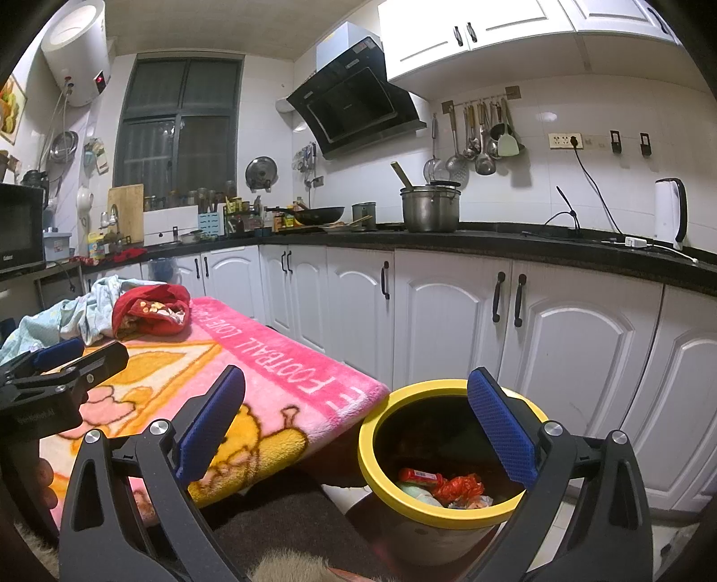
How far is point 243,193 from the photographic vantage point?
2164mm

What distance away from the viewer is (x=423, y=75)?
92.6cm

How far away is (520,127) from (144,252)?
83.02 inches

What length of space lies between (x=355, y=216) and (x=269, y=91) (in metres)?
1.90

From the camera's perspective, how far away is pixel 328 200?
2.04 m

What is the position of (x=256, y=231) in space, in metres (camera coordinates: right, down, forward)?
(-0.788, -0.492, 2.028)

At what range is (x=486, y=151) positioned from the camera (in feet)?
3.35

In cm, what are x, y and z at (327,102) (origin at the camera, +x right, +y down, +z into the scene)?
(-18.6, -123.0, 145.0)

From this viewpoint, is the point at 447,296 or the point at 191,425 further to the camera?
the point at 447,296

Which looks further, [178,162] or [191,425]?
[178,162]

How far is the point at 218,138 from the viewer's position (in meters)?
1.97

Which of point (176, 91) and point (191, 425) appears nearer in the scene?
point (191, 425)

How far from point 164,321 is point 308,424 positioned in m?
0.42

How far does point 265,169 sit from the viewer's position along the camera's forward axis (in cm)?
218.8

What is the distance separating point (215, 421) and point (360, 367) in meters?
1.09

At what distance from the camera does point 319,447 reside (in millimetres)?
284

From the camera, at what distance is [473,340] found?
0.70 meters
